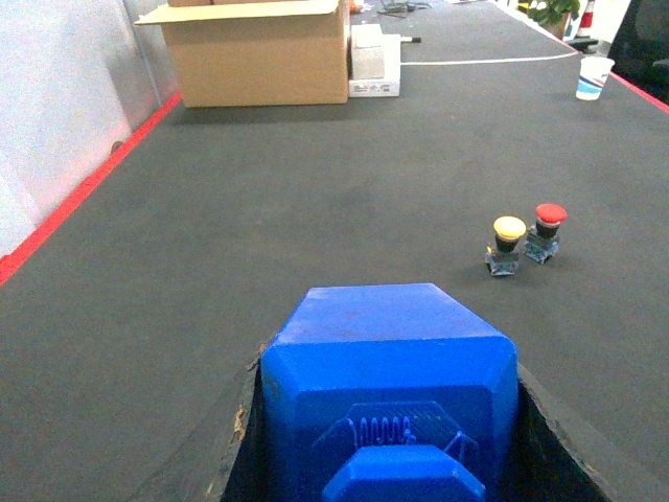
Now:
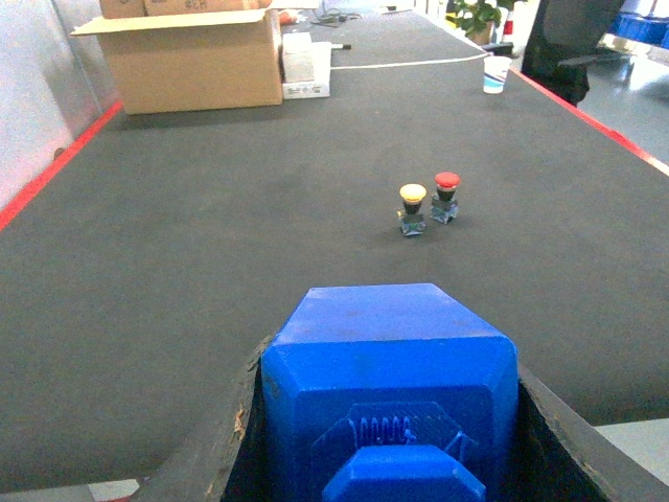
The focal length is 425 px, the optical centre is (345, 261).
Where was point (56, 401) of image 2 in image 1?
[92, 451]
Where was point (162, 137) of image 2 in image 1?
[220, 134]
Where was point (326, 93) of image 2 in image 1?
[396, 92]
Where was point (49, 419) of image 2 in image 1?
[82, 476]
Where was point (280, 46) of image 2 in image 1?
[349, 39]
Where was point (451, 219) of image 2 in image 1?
[549, 258]
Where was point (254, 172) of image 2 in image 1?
[317, 180]
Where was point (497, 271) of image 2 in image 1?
[610, 332]
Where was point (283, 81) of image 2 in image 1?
[350, 77]
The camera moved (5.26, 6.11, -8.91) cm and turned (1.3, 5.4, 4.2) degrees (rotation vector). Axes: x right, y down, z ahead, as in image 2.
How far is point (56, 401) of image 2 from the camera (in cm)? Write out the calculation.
Match in image 1: (92, 451)
Lens distortion: small
With the camera's turn undone = (92, 451) rotated by (-1.3, -5.4, -4.2) degrees = (48, 496)
Shift in y = 496 − 401 = 95 px
Pixels from centre = 496 − 261 = 235 px
Depth = (focal length × move down − pixels from centre × move ahead) ÷ shift = (425 × 6.11 − 235 × (-8.91)) ÷ 95 = (2596.75 − (-2093.85)) ÷ 95 = 4690.6 ÷ 95 = 49.4 cm
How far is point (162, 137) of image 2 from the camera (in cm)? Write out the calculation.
Match in image 1: (220, 134)
Lens distortion: small
With the camera's turn undone = (220, 134) rotated by (-1.3, -5.4, -4.2) degrees = (167, 152)
Shift in y = 152 − 137 = 15 px
Pixels from centre = 152 − 261 = -109 px
Depth = (focal length × move down − pixels from centre × move ahead) ÷ shift = (425 × 6.11 − (-109) × (-8.91)) ÷ 15 = (2596.75 − 971.19) ÷ 15 = 1625.56 ÷ 15 = 108.4 cm
